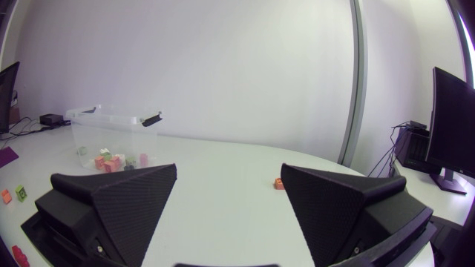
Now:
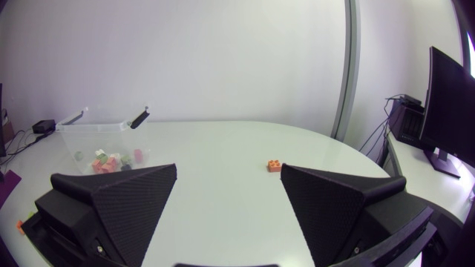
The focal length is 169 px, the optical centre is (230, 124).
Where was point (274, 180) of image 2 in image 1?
[280, 197]
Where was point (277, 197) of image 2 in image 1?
[283, 212]
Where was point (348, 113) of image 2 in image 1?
[355, 137]
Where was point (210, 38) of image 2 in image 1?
[226, 60]
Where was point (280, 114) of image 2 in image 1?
[288, 140]
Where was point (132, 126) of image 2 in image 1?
[144, 123]
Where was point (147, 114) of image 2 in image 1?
[159, 118]
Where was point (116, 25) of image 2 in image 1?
[138, 36]
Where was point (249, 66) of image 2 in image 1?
[260, 90]
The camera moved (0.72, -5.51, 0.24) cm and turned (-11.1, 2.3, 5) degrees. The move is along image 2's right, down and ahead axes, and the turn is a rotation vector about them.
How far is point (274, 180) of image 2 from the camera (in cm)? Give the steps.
Same point in image 1: (280, 197)
Lens distortion: too large to triangulate
Depth by eye ≈ 42.6 cm
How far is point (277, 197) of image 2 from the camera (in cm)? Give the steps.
Same point in image 1: (283, 212)
Lens distortion: too large to triangulate
Depth by eye ≈ 36.9 cm
